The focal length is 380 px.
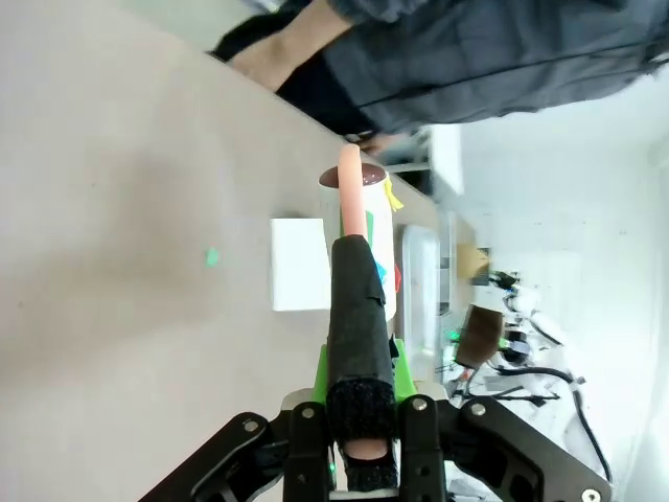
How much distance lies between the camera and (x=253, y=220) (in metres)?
0.385

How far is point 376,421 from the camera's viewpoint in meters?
0.103

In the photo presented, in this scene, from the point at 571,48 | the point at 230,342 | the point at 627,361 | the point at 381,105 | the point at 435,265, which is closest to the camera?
the point at 230,342

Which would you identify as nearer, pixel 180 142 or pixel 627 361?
pixel 180 142

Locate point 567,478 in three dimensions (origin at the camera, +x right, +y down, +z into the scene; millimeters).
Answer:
(53, 49, 68)

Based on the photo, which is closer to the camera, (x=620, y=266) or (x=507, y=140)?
(x=620, y=266)

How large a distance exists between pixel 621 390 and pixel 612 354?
473mm

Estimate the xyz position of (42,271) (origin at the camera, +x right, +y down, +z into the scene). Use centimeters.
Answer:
(-19.0, 0.0, 18.7)

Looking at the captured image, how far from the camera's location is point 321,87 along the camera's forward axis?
584mm

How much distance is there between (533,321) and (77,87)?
8.177 feet

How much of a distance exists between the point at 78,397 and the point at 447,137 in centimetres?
161.1

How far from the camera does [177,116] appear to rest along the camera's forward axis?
284 mm

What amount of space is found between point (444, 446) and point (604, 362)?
463.4 centimetres

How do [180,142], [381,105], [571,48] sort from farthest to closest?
[381,105]
[571,48]
[180,142]

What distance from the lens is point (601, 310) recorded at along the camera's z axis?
3.564 metres

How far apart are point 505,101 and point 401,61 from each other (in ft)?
0.613

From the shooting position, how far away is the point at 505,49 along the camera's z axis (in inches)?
17.63

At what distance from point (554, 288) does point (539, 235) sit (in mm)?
631

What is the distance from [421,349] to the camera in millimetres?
1035

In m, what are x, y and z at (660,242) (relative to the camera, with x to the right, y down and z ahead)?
(3.453, -0.309, 3.062)

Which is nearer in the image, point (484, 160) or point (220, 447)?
point (220, 447)

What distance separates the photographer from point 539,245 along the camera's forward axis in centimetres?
398.2

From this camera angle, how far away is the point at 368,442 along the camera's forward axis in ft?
0.336
